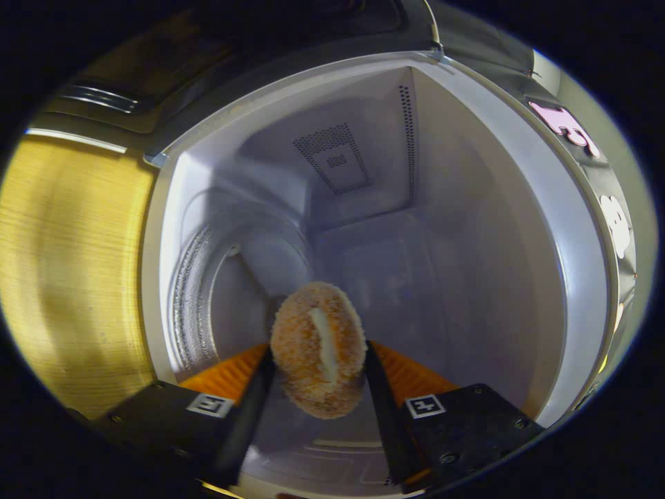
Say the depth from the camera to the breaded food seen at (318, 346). 10.4 centimetres
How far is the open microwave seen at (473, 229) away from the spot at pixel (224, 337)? 22.2 centimetres
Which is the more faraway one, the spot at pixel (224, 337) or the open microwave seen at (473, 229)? The open microwave seen at (473, 229)
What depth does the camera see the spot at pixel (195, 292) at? 11.6 centimetres
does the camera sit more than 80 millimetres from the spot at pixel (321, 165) Yes
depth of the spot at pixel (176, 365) 8.6 centimetres
